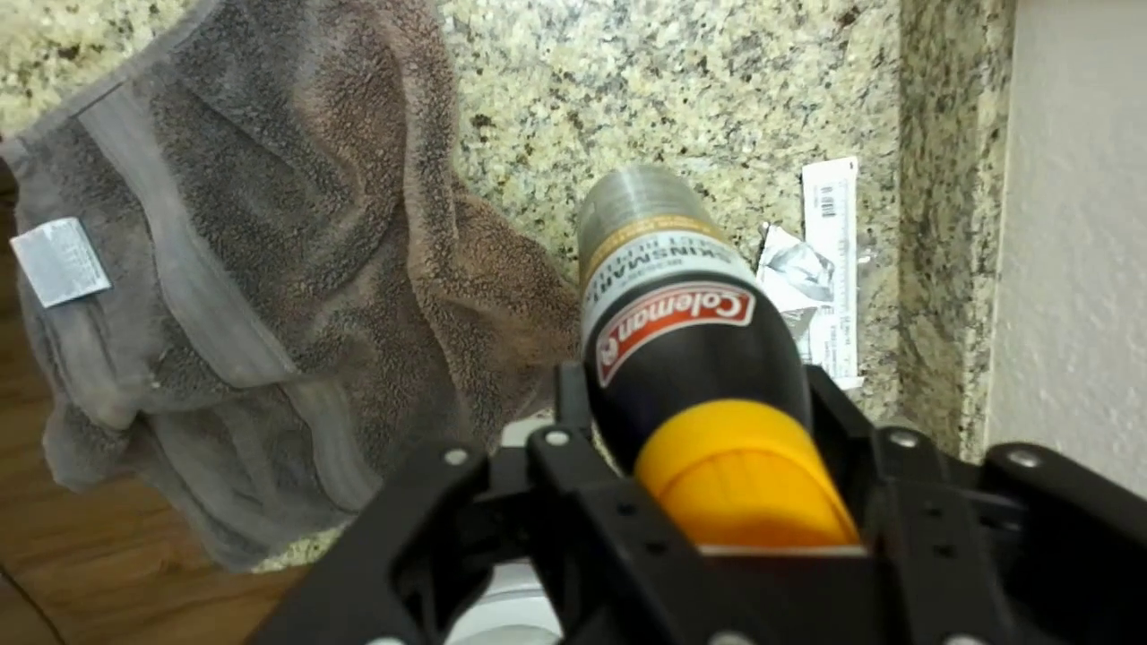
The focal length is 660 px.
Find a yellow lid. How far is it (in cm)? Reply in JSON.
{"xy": [744, 465], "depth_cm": 11.1}
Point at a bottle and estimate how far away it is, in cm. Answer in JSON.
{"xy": [681, 313], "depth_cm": 14.6}
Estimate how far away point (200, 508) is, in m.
0.493
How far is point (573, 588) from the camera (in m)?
0.105
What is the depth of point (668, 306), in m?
0.148
